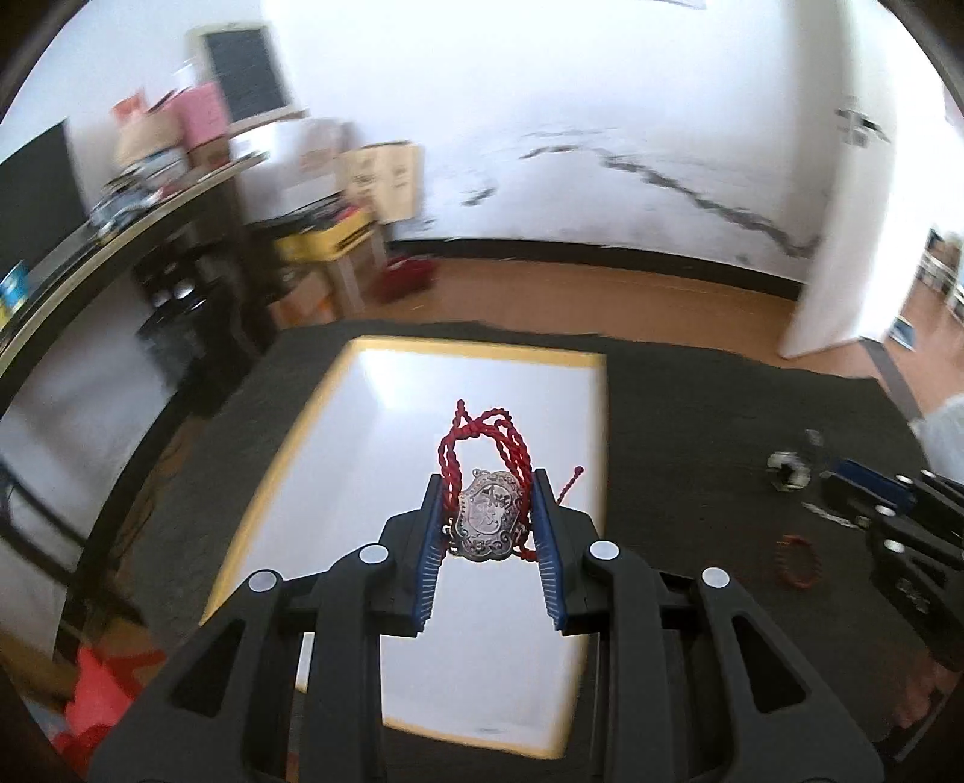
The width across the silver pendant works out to 0.021 meters.
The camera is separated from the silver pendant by 0.110 meters.
